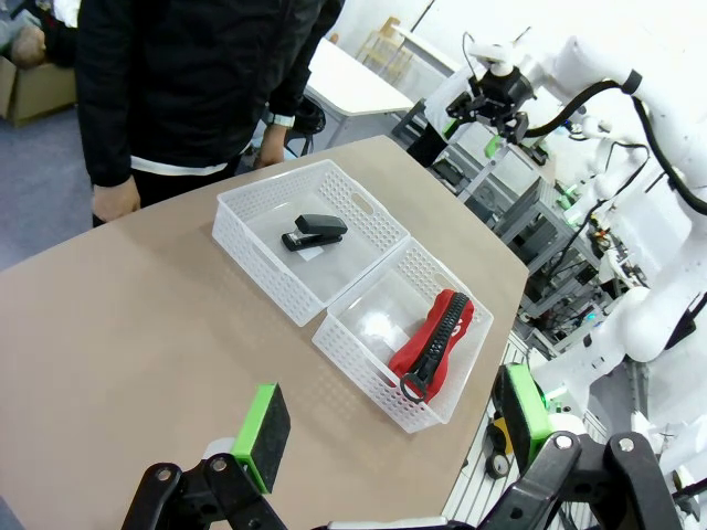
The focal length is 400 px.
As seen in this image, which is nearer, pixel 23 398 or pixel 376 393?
pixel 23 398

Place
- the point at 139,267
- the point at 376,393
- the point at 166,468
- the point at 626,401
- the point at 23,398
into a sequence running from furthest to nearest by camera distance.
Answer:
the point at 626,401 > the point at 376,393 > the point at 139,267 > the point at 23,398 > the point at 166,468

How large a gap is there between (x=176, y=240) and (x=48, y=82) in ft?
6.090

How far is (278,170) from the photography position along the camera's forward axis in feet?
2.466

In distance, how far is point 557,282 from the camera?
2.533m

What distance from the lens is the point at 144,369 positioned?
1.300 feet

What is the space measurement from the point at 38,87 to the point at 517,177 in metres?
3.776

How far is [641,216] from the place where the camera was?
2245 mm

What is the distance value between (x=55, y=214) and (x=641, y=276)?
3131 millimetres

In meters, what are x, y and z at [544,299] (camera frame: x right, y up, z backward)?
(1.293, -0.194, -2.518)

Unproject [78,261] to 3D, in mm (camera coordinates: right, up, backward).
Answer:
(-346, 13, -422)

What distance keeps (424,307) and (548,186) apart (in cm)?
212.0

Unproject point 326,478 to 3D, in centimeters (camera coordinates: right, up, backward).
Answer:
(-3.2, -24.4, -42.8)

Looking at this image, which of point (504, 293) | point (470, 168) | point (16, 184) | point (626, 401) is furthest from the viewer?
point (470, 168)

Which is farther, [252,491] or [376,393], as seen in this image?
[376,393]

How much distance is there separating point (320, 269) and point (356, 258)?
0.089 meters

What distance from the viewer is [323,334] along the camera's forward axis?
523 mm

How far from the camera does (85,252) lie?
43.5 cm

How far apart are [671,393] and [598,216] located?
1.702 metres

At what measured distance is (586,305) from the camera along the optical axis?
245.1 centimetres

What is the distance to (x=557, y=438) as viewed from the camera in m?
0.087

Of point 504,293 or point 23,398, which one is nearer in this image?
point 23,398

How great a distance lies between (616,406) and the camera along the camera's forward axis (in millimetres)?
2611
